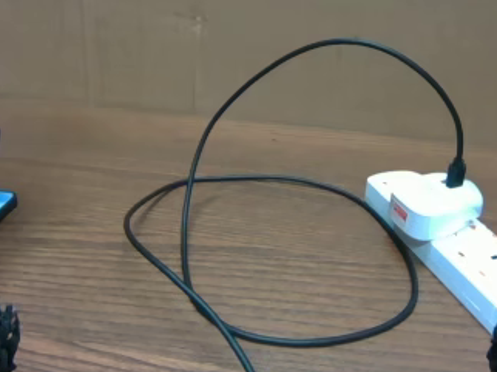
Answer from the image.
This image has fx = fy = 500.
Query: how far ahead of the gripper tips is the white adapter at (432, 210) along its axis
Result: About 25.3 cm along the axis.
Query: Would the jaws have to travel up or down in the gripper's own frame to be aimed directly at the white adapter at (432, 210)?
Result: It's down.
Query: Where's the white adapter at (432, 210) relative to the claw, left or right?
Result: I'd say right.
